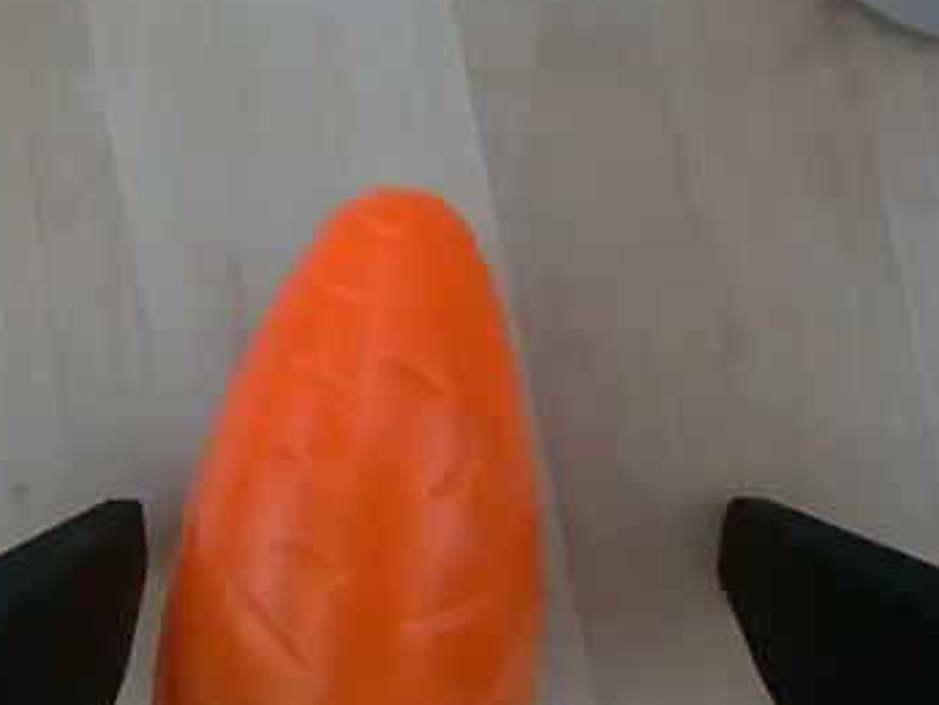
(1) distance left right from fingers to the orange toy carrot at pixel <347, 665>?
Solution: 0.5 inches left
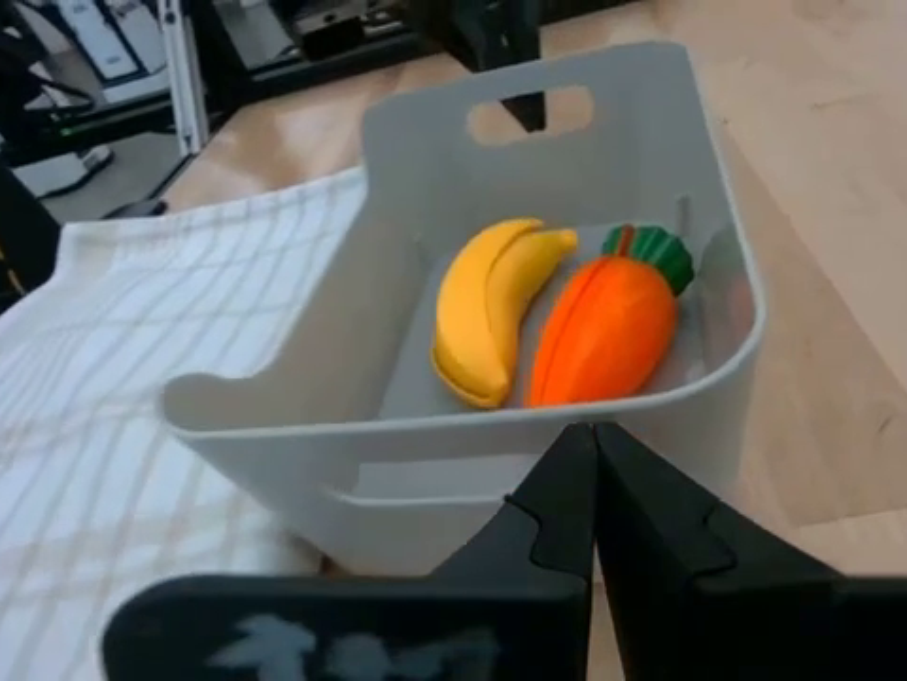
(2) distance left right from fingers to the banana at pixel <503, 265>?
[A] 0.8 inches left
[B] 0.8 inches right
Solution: A
